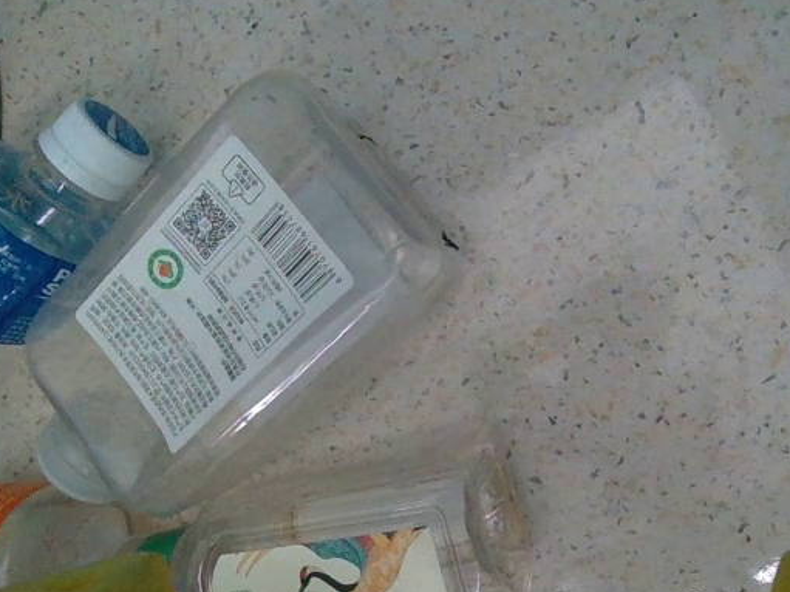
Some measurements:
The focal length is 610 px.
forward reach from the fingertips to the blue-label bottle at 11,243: 0.13 metres
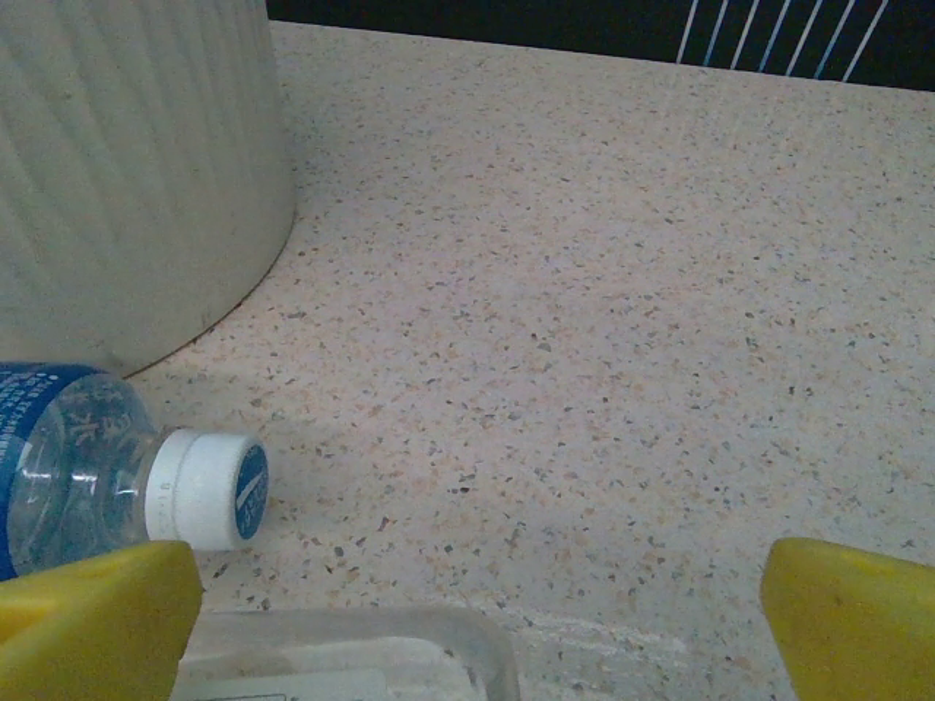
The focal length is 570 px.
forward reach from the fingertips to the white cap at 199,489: 0.04 metres
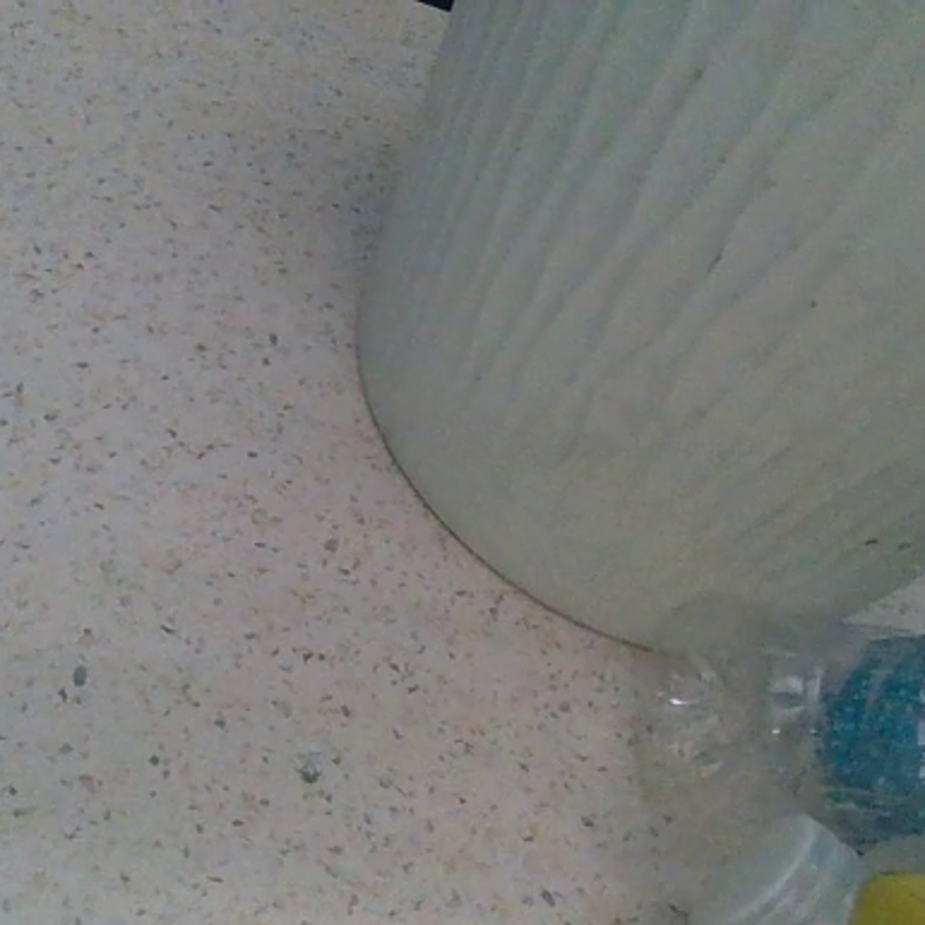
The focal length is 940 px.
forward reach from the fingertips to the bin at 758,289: 0.13 metres
